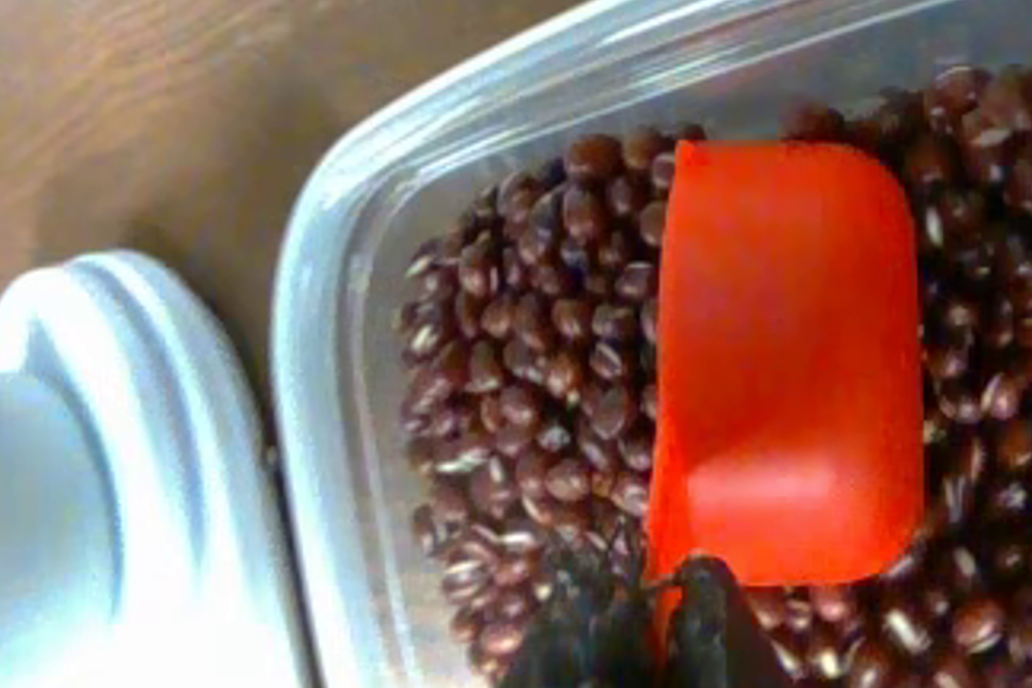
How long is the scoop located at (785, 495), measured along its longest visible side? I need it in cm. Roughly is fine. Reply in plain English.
Measured end to end, the scoop located at (785, 495) is approximately 5 cm.

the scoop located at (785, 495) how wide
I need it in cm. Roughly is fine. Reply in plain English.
Side to side, the width of the scoop located at (785, 495) is about 3 cm.

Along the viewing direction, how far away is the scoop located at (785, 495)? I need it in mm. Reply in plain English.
Looking through the camera, the scoop located at (785, 495) is about 106 mm away.

